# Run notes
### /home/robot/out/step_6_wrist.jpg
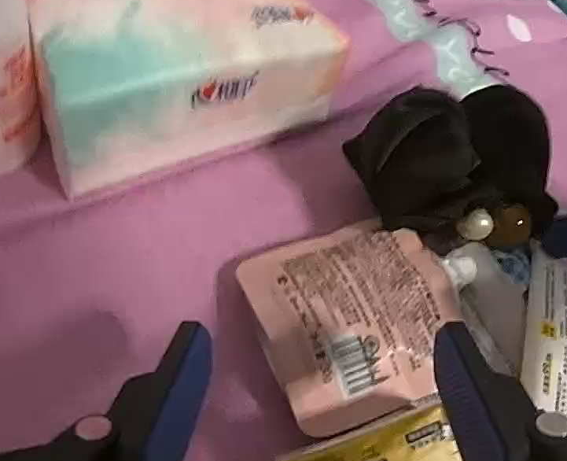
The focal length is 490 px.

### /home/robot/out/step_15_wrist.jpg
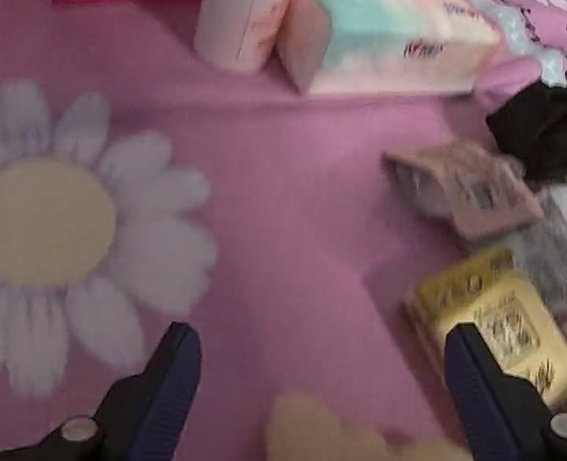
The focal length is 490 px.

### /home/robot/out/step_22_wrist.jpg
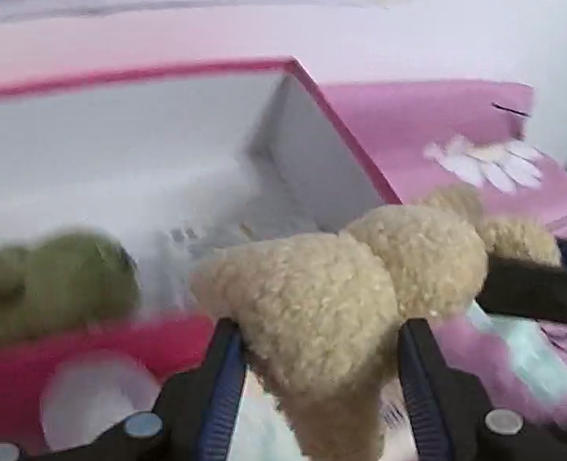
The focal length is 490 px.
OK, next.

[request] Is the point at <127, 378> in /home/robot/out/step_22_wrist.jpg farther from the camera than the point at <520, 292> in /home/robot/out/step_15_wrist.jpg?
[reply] no
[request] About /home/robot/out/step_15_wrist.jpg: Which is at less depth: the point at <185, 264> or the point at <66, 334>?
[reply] the point at <66, 334>
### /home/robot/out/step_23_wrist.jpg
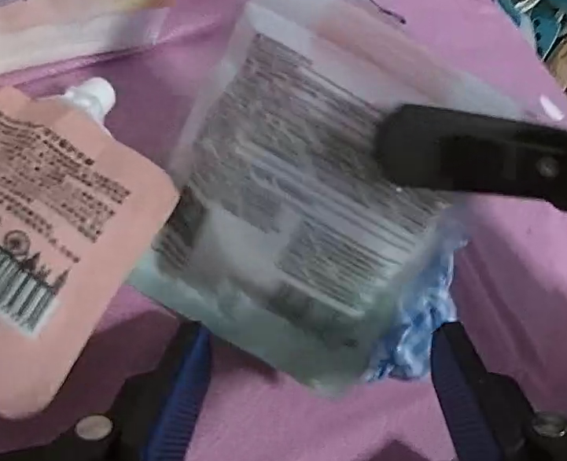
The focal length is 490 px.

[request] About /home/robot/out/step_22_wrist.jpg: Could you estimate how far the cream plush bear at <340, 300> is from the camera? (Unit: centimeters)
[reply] about 11.0 centimetres
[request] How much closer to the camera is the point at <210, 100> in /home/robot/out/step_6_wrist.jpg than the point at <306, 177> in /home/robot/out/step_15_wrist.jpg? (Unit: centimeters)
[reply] 4.9 centimetres
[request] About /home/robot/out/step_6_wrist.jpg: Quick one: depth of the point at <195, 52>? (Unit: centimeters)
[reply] about 16.4 centimetres
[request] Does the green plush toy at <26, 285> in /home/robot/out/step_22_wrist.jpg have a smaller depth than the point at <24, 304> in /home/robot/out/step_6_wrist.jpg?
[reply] no
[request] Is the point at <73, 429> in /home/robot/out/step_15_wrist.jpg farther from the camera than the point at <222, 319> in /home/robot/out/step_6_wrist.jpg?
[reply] no
